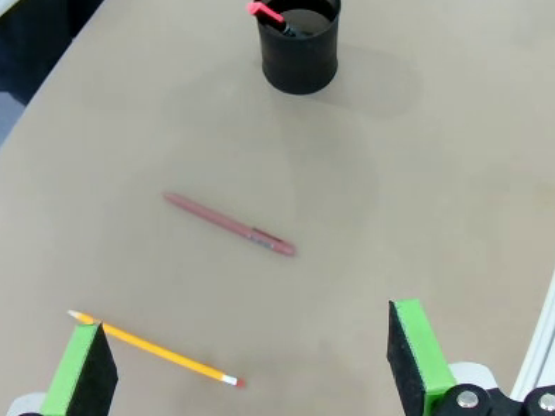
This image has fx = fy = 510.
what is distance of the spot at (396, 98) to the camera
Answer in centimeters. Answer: Estimated at 52.6 cm.
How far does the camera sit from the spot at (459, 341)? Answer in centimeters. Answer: Roughly 44.5 cm from the viewpoint.
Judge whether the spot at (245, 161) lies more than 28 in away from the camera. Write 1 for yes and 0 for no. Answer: 0
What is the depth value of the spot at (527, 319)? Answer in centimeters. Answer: Approximately 44.6 cm.
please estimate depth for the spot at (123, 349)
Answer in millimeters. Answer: Maybe 461 mm.
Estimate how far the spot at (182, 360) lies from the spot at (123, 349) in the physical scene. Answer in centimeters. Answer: I'd say 6.1 cm.
